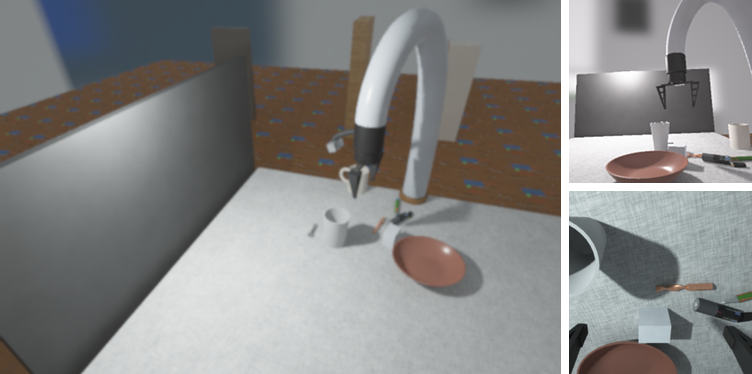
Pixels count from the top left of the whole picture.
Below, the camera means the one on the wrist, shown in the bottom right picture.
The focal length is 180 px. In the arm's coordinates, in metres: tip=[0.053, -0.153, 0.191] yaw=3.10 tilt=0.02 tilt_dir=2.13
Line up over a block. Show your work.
Block: at (654, 325)
Spot straight below the gripper: (649, 260)
Offset right in the image ≈ 0.008 m
Offset up in the image ≈ -0.078 m
Image right, in the arm's axes = (cos(yaw), sin(yaw)) = (cos(3.10), sin(3.10)) = (-0.999, 0.042)
Image up, in the arm's axes = (-sin(yaw), cos(yaw)) = (-0.042, -0.999)
Move = offset right * image right + offset up * image up = 0.008 * (-0.999, 0.042) + (-0.078) * (-0.042, -0.999) = (-0.005, 0.078) m
Goal = tip + move = (0.053, -0.153) + (-0.005, 0.078) = (0.048, -0.075) m
Length of the move = sqrt((-0.005)^2 + 0.078^2) = 0.078 m
Lined up before moving (within 0.02 m)? 0.078 >= 0.02, so no
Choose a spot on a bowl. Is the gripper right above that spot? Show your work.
Bowl: at (626, 360)
Spot straight below the gripper: (649, 260)
Offset right in the image ≈ -0.033 m
Offset up in the image ≈ -0.190 m
Image right, in the arm's axes = (cos(yaw), sin(yaw)) = (cos(3.10), sin(3.10)) = (-0.999, 0.042)
Image up, in the arm's axes = (-sin(yaw), cos(yaw)) = (-0.042, -0.999)
Move = offset right * image right + offset up * image up = -0.033 * (-0.999, 0.042) + (-0.190) * (-0.042, -0.999) = (0.041, 0.188) m
Goal = tip + move = (0.053, -0.153) + (0.041, 0.188) = (0.094, 0.035) m
Length of the move = sqrt(0.041^2 + 0.188^2) = 0.192 m
Lined up (within 0.02 m)? 0.192 >= 0.02, so no
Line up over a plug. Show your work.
Plug: at (746, 317)
Spot straight below the gripper: (649, 260)
Offset right in the image ≈ 0.159 m
Offset up in the image ≈ -0.088 m
Image right, in the arm's axes = (cos(yaw), sin(yaw)) = (cos(3.10), sin(3.10)) = (-0.999, 0.042)
Image up, in the arm's axes = (-sin(yaw), cos(yaw)) = (-0.042, -0.999)
Move = offset right * image right + offset up * image up = 0.159 * (-0.999, 0.042) + (-0.088) * (-0.042, -0.999) = (-0.155, 0.095) m
Goal = tip + move = (0.053, -0.153) + (-0.155, 0.095) = (-0.102, -0.058) m
Length of the move = sqrt((-0.155)^2 + 0.095^2) = 0.182 m
Lined up before moving (within 0.02 m)? 0.182 >= 0.02, so no
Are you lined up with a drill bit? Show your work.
Drill bit: at (686, 287)
Spot straight below the gripper: (649, 260)
Offset right in the image ≈ 0.056 m
Offset up in the image ≈ -0.037 m
Image right, in the arm's axes = (cos(yaw), sin(yaw)) = (cos(3.10), sin(3.10)) = (-0.999, 0.042)
Image up, in the arm's axes = (-sin(yaw), cos(yaw)) = (-0.042, -0.999)
Move = offset right * image right + offset up * image up = 0.056 * (-0.999, 0.042) + (-0.037) * (-0.042, -0.999) = (-0.054, 0.039) m
Goal = tip + move = (0.053, -0.153) + (-0.054, 0.039) = (-0.001, -0.114) m
Length of the move = sqrt((-0.054)^2 + 0.039^2) = 0.067 m
Lined up (within 0.02 m)? 0.067 >= 0.02, so no
